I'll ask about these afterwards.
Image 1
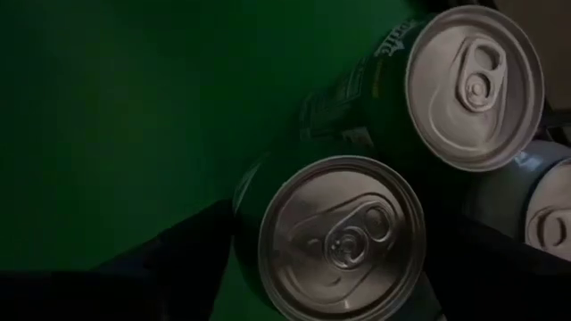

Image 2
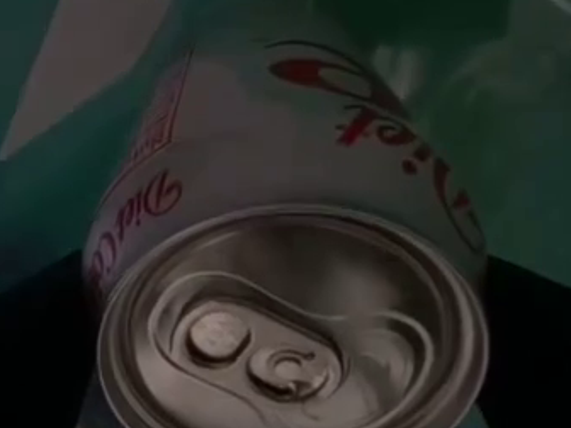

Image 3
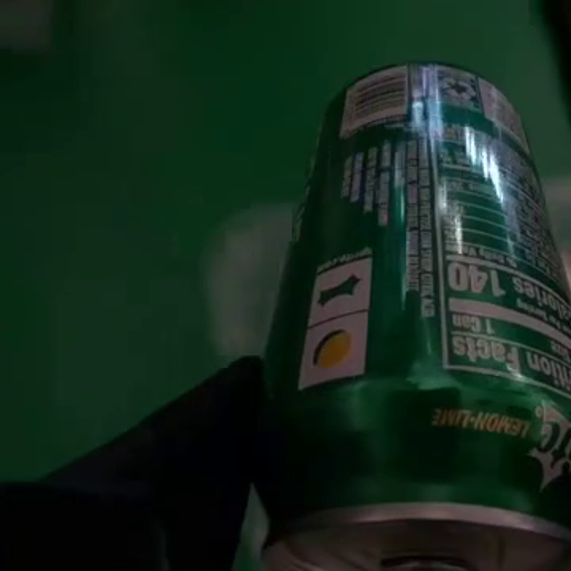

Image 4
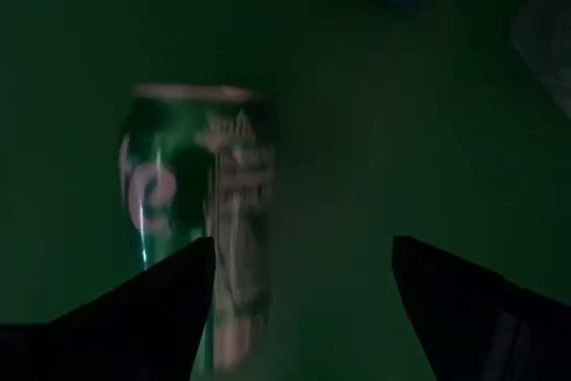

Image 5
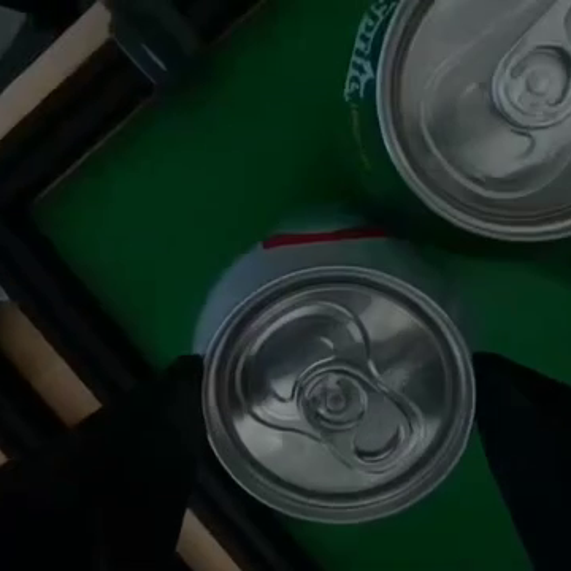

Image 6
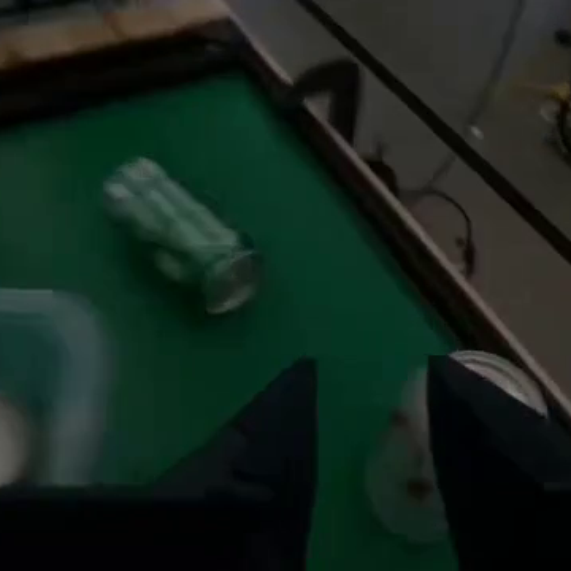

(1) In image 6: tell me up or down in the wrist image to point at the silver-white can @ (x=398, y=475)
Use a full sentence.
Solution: In the camera picture, the vertical way to aim at the silver-white can @ (x=398, y=475) is down.
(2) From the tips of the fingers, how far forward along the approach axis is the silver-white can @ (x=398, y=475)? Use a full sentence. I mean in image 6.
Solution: The axial distance from the jaws to the silver-white can @ (x=398, y=475) is 4.2 inches.
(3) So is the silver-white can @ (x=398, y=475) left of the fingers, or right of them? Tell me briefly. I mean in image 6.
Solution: The silver-white can @ (x=398, y=475) lies to the gripper's right.
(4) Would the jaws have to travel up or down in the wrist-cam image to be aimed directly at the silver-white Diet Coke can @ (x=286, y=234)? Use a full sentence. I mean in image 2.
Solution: In the gripper's camera frame, the direction toward the silver-white Diet Coke can @ (x=286, y=234) is up.
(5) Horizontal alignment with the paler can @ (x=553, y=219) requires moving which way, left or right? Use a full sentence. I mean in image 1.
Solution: To grasp the paler can @ (x=553, y=219), the jaws have to slide right.
